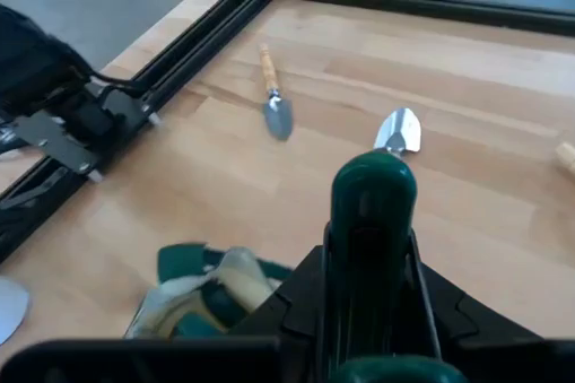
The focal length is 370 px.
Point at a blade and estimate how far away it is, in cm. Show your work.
Pixel: (399, 133)
Opposite edges: (381, 127), (421, 131)
Size in the image = √((421 - 381)² + (131 - 127)²) = 40 px
Physical size ≈ 4.2 cm
Depth = focal length · physical size / size in the image = 370 · 4.2 / 40 = 38.9 cm
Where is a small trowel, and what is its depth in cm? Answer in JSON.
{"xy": [278, 107], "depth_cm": 45.6}
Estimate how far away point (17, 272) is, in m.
0.405
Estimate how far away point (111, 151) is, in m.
0.463
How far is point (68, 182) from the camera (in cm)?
44.8
